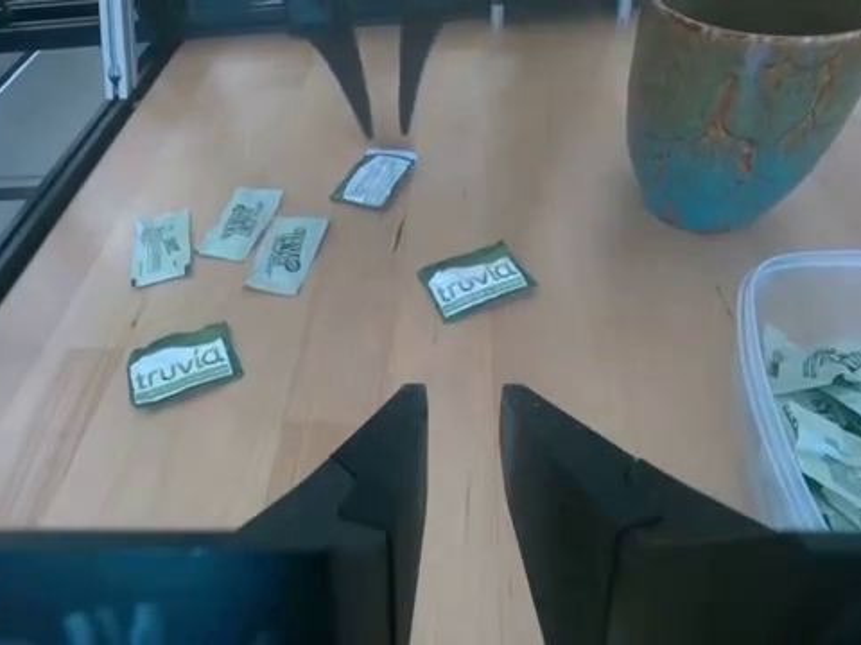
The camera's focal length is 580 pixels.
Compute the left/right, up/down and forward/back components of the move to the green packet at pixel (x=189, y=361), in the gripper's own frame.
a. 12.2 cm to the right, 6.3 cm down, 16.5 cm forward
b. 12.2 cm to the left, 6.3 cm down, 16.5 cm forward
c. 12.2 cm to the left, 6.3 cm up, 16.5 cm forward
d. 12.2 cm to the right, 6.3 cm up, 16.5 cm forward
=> b
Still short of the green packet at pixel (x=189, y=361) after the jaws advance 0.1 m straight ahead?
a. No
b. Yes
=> b
